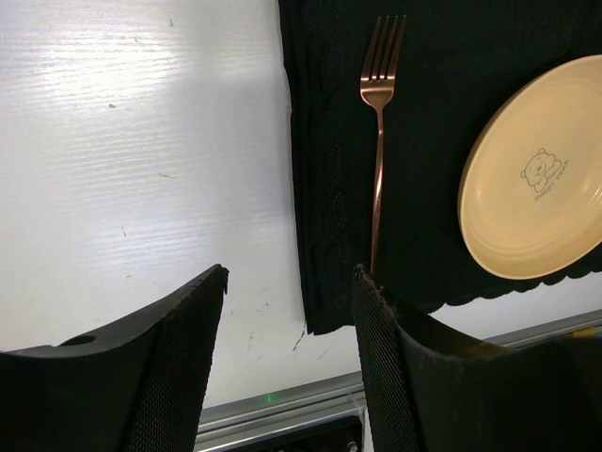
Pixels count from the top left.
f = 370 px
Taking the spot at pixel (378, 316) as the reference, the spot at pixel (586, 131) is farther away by 23 centimetres.
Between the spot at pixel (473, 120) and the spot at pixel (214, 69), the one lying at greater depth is the spot at pixel (473, 120).
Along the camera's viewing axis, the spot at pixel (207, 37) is 23 centimetres out.
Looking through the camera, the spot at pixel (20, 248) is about 26 centimetres away.
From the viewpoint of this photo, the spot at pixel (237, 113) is 26 centimetres away.
